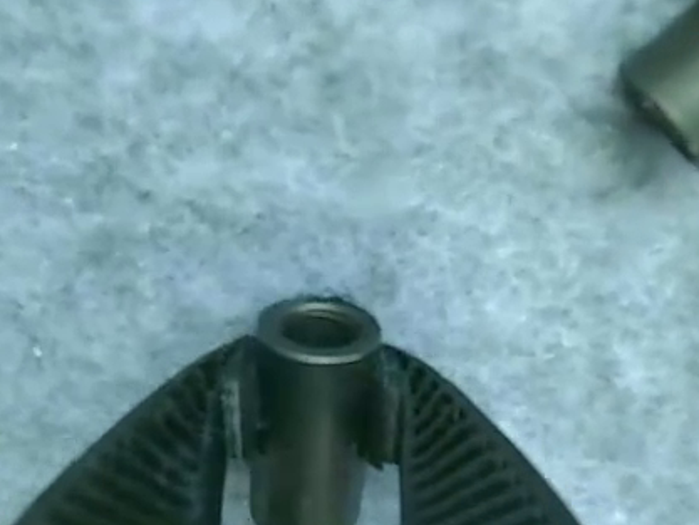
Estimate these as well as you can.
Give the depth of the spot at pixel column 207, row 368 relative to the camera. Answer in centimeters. 11.3 centimeters
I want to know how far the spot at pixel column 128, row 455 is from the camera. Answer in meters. 0.096 meters
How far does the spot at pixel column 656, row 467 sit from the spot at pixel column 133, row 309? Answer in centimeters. 8.9 centimeters
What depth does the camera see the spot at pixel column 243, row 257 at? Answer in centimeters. 11.1 centimeters
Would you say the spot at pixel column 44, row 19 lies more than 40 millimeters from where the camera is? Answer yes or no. yes
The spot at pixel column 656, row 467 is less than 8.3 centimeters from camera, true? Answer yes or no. no
